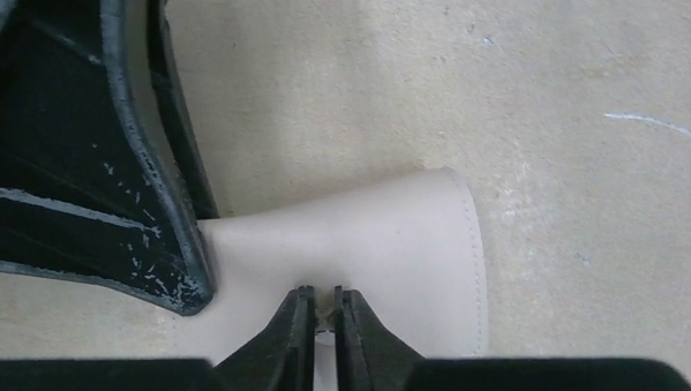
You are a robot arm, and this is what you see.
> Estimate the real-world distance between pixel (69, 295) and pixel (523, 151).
18.0 cm.
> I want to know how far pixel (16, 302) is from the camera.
18.6 cm.
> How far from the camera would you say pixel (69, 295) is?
18.7 cm.
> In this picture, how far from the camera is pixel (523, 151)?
19.0 cm.
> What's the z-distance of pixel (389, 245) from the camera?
15.7 cm.
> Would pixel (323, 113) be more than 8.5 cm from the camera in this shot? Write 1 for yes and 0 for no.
1
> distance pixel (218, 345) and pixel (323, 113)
9.4 cm.
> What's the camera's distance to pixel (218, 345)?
18.3 cm.
